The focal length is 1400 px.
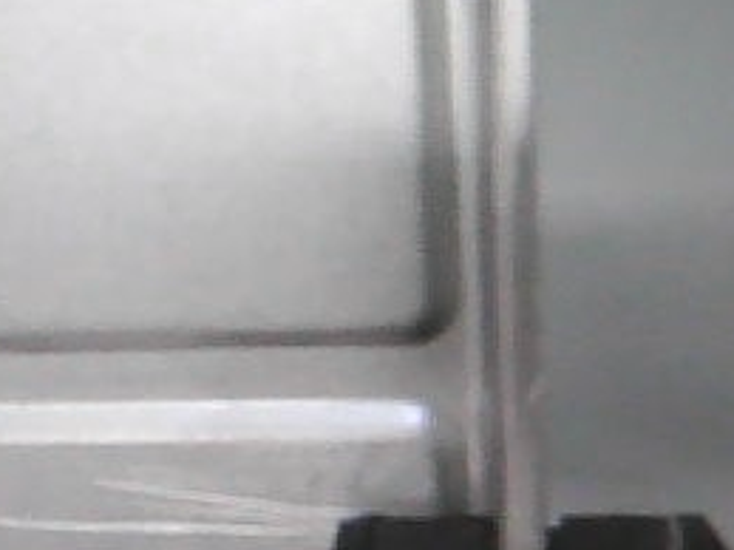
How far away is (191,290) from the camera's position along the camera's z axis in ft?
0.415

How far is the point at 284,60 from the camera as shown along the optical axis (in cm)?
12.0

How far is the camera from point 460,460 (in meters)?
0.138

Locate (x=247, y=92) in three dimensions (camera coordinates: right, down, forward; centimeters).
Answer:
(-1.0, -1.6, 12.1)

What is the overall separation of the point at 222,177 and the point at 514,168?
2.6cm

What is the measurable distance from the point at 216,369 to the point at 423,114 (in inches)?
1.19

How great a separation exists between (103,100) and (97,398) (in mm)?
27

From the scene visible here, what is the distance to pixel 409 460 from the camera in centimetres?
13.3

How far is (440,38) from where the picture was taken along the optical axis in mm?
116

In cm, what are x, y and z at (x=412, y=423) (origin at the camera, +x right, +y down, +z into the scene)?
(0.4, 1.4, 12.9)

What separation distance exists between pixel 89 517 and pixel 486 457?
4.3cm

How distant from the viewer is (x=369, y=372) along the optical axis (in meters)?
0.127

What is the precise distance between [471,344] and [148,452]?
32 millimetres

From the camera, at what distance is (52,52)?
12.5cm

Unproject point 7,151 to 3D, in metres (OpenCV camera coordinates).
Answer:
(-0.031, -0.011, 0.127)

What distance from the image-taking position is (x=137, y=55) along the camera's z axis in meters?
0.123

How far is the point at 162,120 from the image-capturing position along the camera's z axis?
123 millimetres

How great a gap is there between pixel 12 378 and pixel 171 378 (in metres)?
0.015
